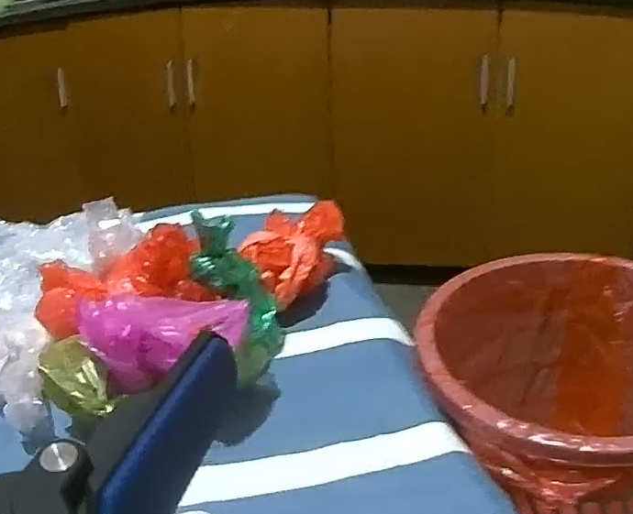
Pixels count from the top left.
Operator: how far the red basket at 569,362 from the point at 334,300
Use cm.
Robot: 26.7 centimeters.
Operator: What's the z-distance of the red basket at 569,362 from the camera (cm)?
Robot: 55.1 centimeters.
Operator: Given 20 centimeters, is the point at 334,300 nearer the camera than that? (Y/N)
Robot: N.
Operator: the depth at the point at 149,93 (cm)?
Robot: 136.5 centimeters.
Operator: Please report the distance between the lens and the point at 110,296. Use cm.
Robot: 35.2 centimeters.
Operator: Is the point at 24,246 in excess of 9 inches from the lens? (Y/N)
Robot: Y.
